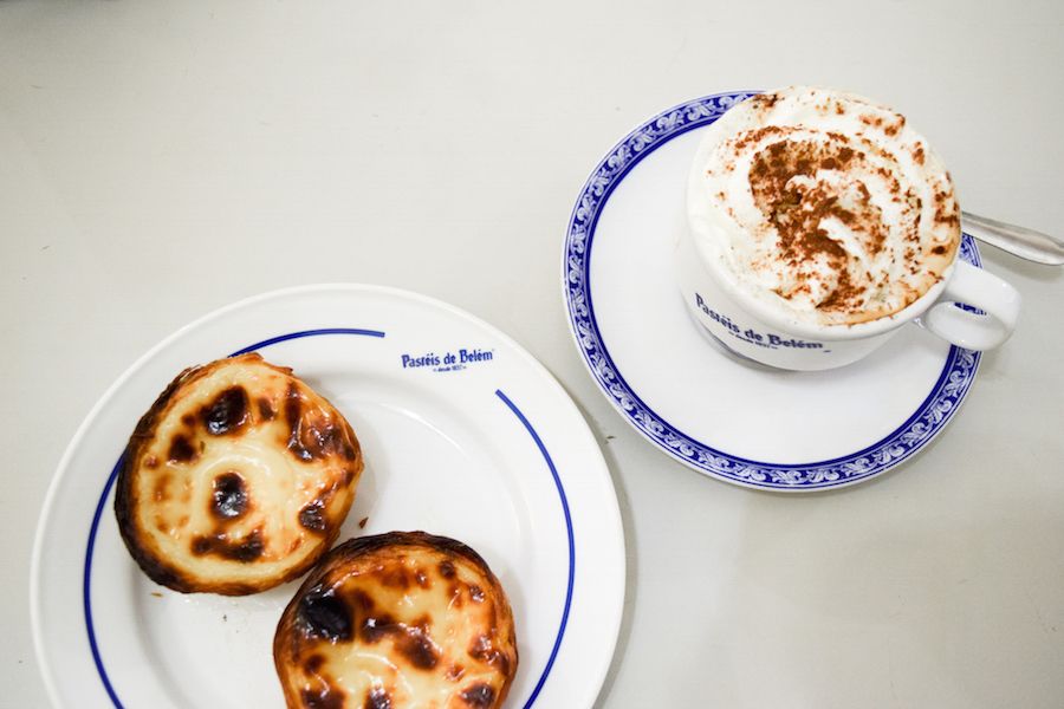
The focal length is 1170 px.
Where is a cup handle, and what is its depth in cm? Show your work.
Position in the image: (980, 299)
Opposite edges: (921, 320), (1020, 299)
Size in pixels = √((1020 - 921)² + (320 - 299)²) = 101 px
True size ≈ 3.1 cm
Distance from the camera = focal length × true size / size in pixels = 1170 × 3.1 / 101 = 35.9 cm
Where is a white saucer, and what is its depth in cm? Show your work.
Position in the image: (706, 372)
Opposite edges: (575, 216), (890, 468)
Size in pixels = √((890 - 575)² + (468 - 216)²) = 403 px
True size ≈ 13.9 cm
Distance from the camera = focal length × true size / size in pixels = 1170 × 13.9 / 403 = 40.4 cm
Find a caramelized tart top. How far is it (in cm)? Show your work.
Position in the image: (235, 479)
Opposite edges: (136, 559), (328, 403)
Size in pixels = √((328 - 136)² + (559 - 403)²) = 247 px
True size ≈ 8.1 cm
Distance from the camera = focal length × true size / size in pixels = 1170 × 8.1 / 247 = 38.4 cm
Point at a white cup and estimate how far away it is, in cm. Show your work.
Position in the image: (839, 340)
Opposite edges: (688, 307), (1014, 319)
Size in pixels = √((1014 - 688)² + (319 - 307)²) = 326 px
True size ≈ 10.1 cm
Distance from the camera = focal length × true size / size in pixels = 1170 × 10.1 / 326 = 36.2 cm
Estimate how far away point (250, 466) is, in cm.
38.5
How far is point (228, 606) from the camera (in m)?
0.392
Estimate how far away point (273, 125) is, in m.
0.459
